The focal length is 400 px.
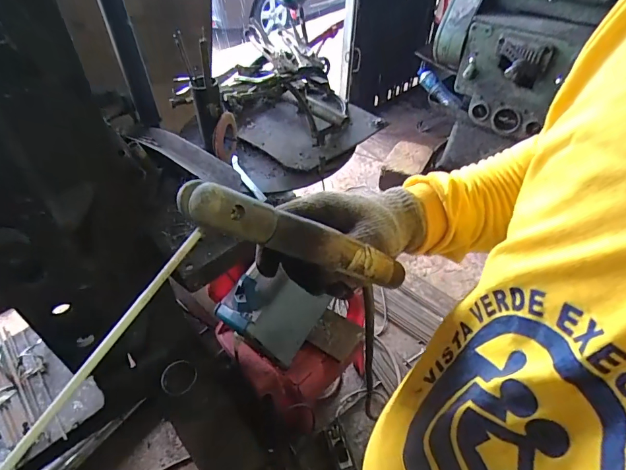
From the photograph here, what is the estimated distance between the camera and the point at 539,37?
149.8 centimetres

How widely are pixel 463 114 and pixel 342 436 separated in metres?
1.527

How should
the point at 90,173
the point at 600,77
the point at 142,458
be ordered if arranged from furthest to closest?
1. the point at 142,458
2. the point at 90,173
3. the point at 600,77

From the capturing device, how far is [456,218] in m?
0.367

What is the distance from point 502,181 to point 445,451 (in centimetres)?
24.2

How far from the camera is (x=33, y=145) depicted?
0.550m

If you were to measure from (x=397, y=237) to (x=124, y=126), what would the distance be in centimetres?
87.0

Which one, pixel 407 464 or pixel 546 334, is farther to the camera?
pixel 407 464

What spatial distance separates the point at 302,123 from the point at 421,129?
1.778 m

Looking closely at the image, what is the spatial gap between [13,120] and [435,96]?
1798 millimetres

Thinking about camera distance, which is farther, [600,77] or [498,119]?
[498,119]

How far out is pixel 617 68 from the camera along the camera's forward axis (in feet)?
0.733

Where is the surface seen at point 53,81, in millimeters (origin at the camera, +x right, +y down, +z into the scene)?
(-365, -216, 541)

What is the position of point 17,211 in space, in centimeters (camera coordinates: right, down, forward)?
(-41.0, -3.2, 53.1)

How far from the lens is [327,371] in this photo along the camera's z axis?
1180 mm

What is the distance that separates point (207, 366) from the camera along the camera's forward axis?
48.26 inches

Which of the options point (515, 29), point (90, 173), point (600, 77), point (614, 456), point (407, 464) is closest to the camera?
point (614, 456)

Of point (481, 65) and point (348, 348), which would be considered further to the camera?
point (481, 65)

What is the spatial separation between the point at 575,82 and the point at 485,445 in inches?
8.91

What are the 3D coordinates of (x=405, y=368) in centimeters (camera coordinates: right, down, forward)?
(31.8, 46.2, 140.4)

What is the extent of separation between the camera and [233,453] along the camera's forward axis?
3.680 feet

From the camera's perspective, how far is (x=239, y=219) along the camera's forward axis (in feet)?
0.741

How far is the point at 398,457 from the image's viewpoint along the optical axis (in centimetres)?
29.0
